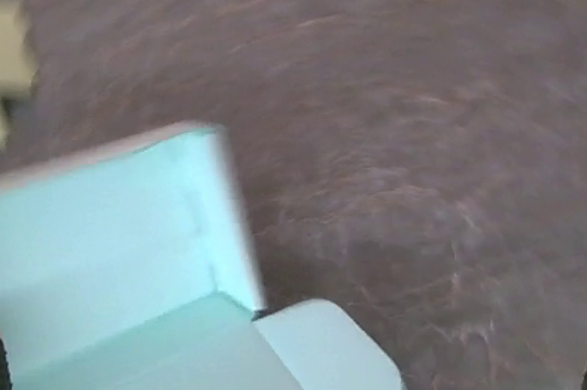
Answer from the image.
Along the tool axis, the box @ x=94, y=289 sits beyond the tool tip by 163 millimeters.
The lateral correction needed for the box @ x=94, y=289 is to the left.
